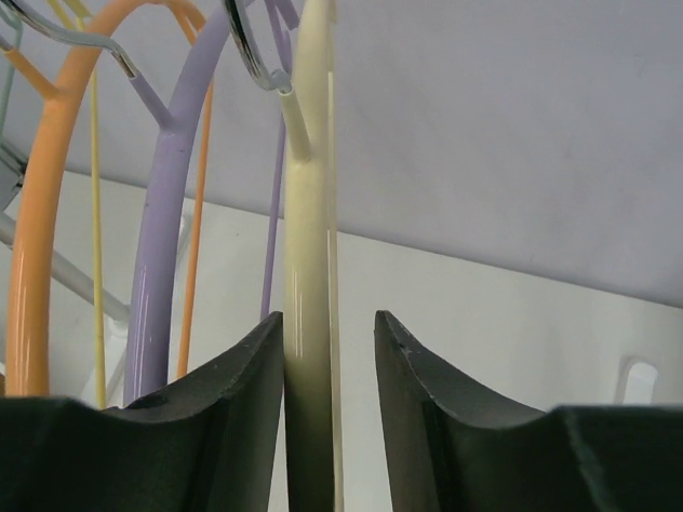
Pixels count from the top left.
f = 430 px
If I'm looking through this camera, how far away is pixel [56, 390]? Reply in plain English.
About 57.9 cm.

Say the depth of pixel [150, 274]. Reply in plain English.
Pixel [150, 274] sits about 12.7 cm away.

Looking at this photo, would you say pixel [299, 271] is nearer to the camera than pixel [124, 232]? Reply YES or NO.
YES

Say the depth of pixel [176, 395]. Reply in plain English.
About 7.6 cm.

